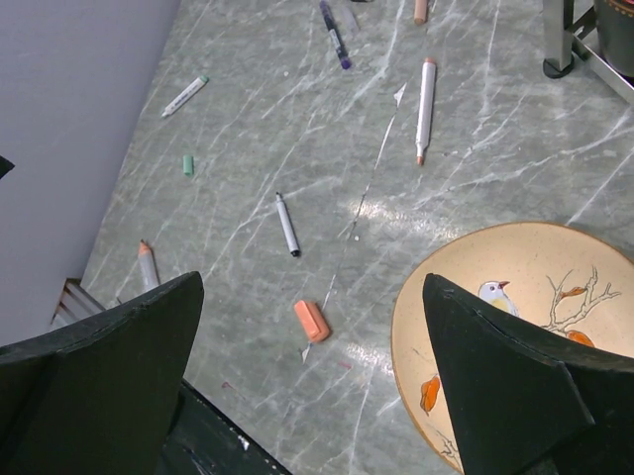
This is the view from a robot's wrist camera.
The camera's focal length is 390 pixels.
Is distance camera to the point at 73,433 smaller than 13 cm?
(A) No (B) Yes
Answer: B
Is distance camera to the point at 413,278 smaller than 20 cm?
(A) Yes (B) No
Answer: B
Is distance camera to the point at 296,118 smaller than 30 cm?
(A) Yes (B) No
Answer: B
Is distance camera to the point at 191,207 smaller than 100 cm?
(A) No (B) Yes
Answer: B
Is distance camera to the point at 582,282 smaller than 13 cm?
(A) No (B) Yes
Answer: A
Is distance camera to the point at 618,242 smaller than 20 cm?
(A) Yes (B) No
Answer: B
Would you say the point at 239,164 sits under 30 cm away from the camera?
(A) Yes (B) No
Answer: B
If you measured straight from the point at 582,282 to the point at 296,118 with a ruler, what would you get?
(A) 53.5 cm (B) 23.9 cm (C) 35.8 cm (D) 16.0 cm
Answer: C
